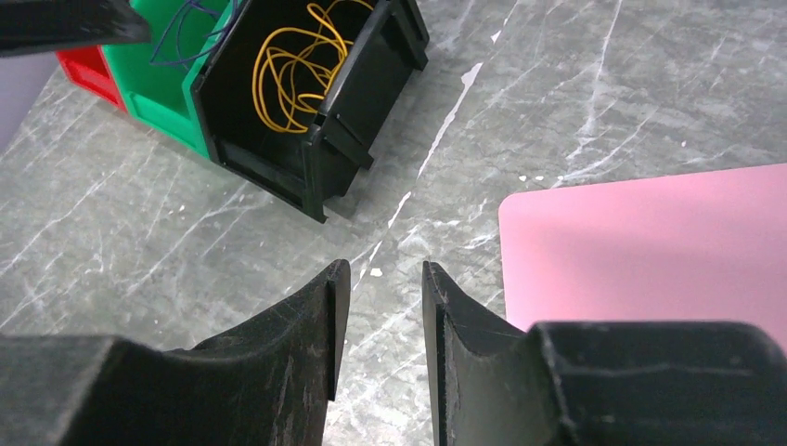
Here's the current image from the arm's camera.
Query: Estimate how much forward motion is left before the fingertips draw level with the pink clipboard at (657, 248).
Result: around 5.8 cm
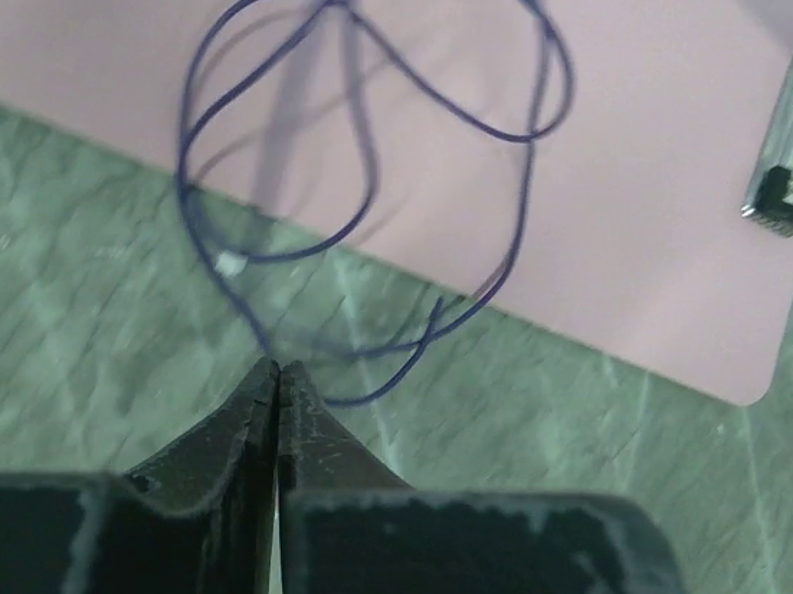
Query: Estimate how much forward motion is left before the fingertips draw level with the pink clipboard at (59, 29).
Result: around 6.0 cm
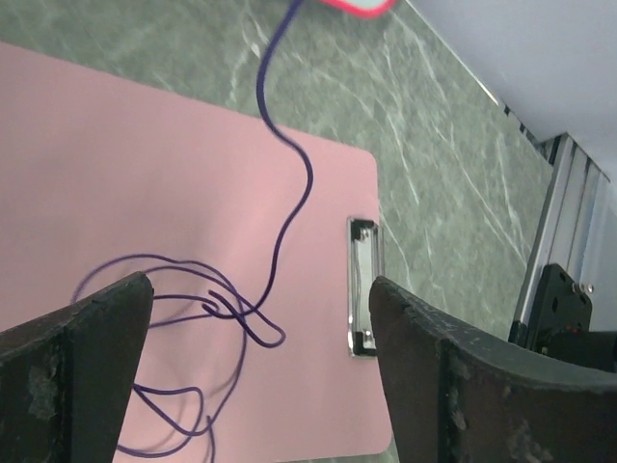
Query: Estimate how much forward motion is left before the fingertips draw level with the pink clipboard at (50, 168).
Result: around 8.5 cm
